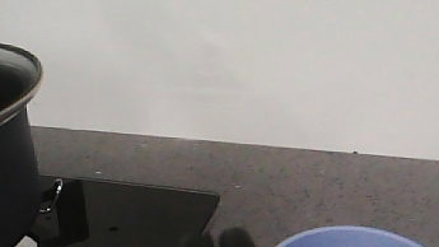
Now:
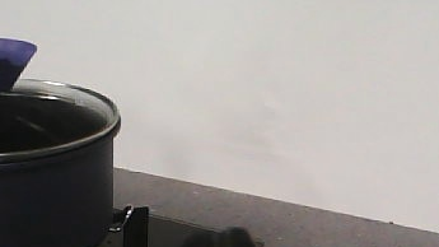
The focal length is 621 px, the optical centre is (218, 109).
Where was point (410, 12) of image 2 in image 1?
out of view
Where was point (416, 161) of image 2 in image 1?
[376, 84]
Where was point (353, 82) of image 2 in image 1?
[300, 6]
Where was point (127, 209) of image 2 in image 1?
[57, 185]
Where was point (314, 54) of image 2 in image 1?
out of view
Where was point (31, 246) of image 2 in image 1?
out of view
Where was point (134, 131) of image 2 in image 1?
[69, 86]
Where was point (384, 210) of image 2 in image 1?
[347, 140]
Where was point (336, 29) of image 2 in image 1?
out of view
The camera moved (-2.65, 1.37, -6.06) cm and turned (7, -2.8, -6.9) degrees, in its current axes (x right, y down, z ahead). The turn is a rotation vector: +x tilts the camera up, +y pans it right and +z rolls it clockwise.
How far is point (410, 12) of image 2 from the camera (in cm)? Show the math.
Match in image 1: out of view, so can't triangulate
Estimated depth ≈ 56.7 cm
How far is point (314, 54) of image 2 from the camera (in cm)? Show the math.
Match in image 1: out of view, so can't triangulate
Estimated depth ≈ 61.0 cm
